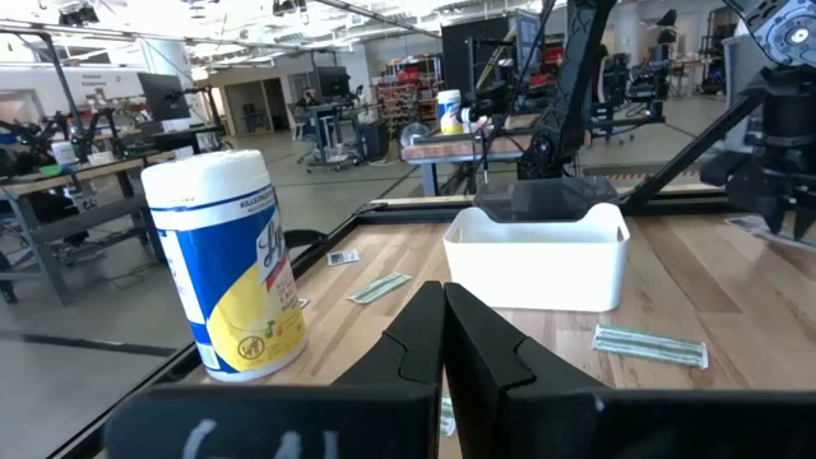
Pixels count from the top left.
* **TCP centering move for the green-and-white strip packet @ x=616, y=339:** right: 0.180 m, down: 0.169 m
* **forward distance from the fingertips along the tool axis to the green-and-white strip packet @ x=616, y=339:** 0.230 m
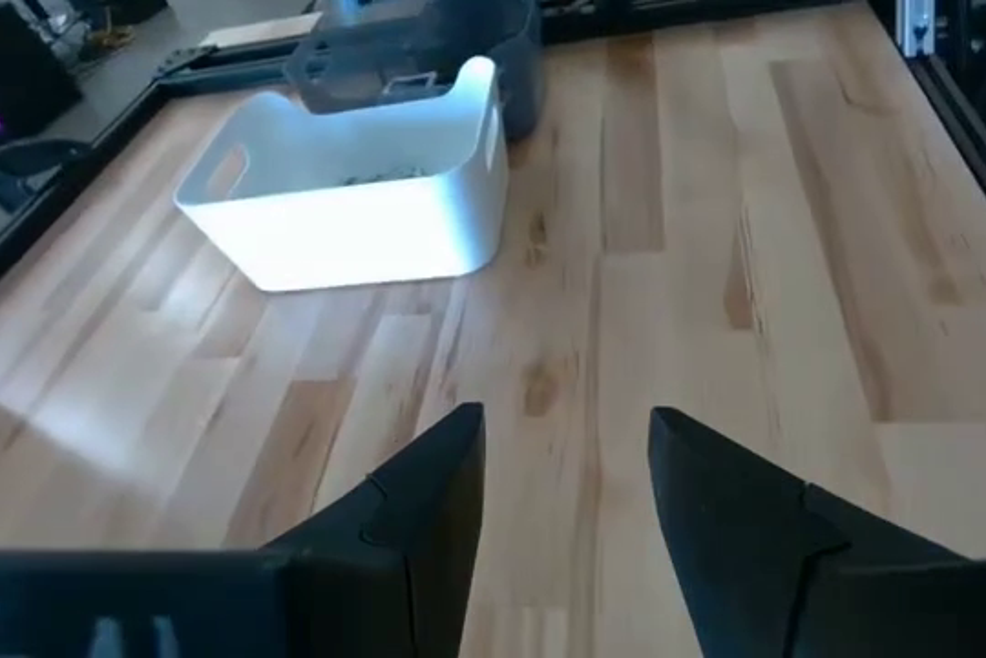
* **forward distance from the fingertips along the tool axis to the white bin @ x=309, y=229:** 0.266 m
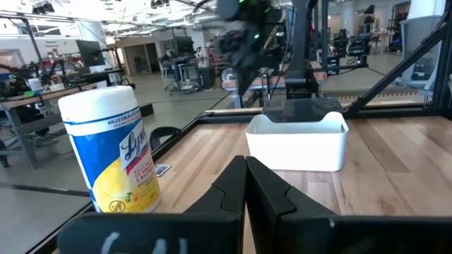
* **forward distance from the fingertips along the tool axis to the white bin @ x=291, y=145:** 0.297 m
